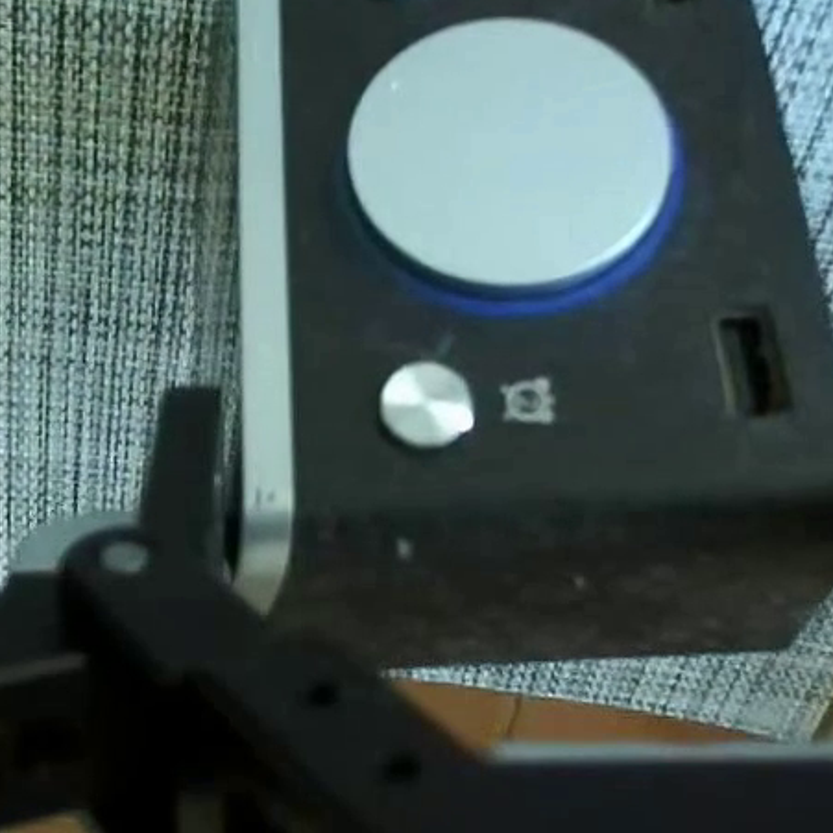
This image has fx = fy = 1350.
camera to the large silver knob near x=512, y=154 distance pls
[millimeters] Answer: 156 mm.
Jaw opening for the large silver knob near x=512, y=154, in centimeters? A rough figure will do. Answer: 4 cm.
